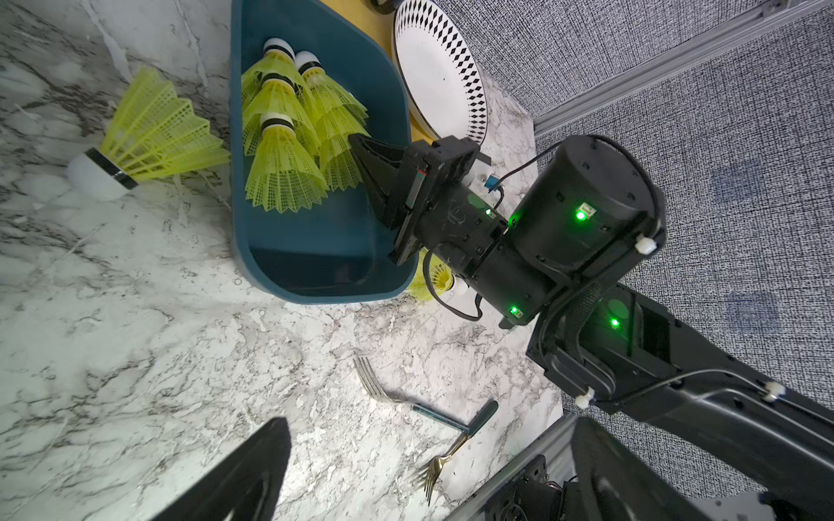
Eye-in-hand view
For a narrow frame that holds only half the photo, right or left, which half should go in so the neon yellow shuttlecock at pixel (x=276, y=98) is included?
Left.

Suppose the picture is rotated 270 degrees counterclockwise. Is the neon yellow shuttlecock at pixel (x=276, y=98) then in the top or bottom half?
Top.

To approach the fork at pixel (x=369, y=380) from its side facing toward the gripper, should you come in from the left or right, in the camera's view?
Right.

